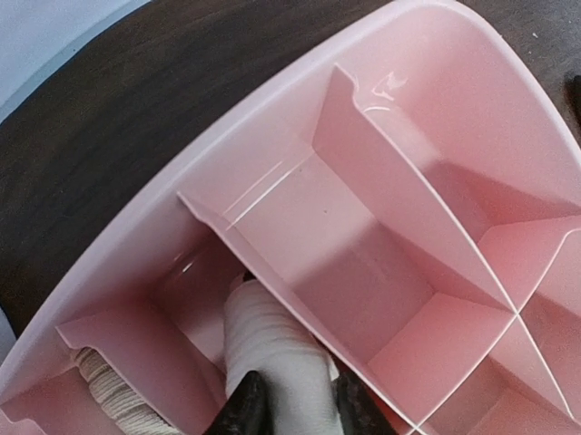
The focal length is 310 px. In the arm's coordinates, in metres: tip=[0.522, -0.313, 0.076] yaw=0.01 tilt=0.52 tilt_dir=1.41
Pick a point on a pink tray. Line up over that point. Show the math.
Pink tray: pixel (394, 183)
Spot straight below the gripper: (301, 385)
Offset right in the picture: about 0.037 m
Offset up in the picture: about 0.071 m
Picture right, in the arm's axes = (cos(yaw), sin(yaw)) = (cos(0.01), sin(0.01)) = (1.000, 0.010)
Picture up, in the arm's axes = (-sin(yaw), cos(yaw)) = (-0.010, 1.000)
Move = offset right * picture right + offset up * picture up = 0.037 * (1.000, 0.010) + 0.071 * (-0.010, 1.000) = (0.036, 0.071) m
New position = tip + move = (0.522, -0.313) + (0.036, 0.071) = (0.558, -0.242) m
Length of the move = sqrt(0.036^2 + 0.071^2) = 0.080 m
Lined up before moving (within 0.02 m)? 0.080 >= 0.02, so no
